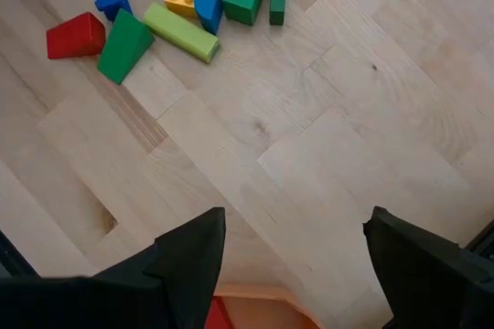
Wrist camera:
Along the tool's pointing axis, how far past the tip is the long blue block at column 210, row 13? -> The long blue block at column 210, row 13 is 212 mm ahead.
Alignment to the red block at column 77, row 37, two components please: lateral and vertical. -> About 197 mm to the left and 73 mm up.
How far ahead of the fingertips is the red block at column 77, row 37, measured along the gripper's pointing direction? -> 211 mm along the approach axis.
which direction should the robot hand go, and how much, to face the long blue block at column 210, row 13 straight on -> Correction is 67 mm to the left and 93 mm up.
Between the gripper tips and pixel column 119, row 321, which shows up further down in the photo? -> Pixel column 119, row 321 is further down in the photo.
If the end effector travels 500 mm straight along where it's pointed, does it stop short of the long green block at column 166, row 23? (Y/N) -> N.
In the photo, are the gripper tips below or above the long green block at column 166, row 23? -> In the photo, the gripper tips are below the long green block at column 166, row 23.
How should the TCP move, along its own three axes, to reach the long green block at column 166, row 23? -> In the end effector's own frame, reaching the long green block at column 166, row 23 takes a move of 113 mm to the left, 86 mm up and 220 mm forward.
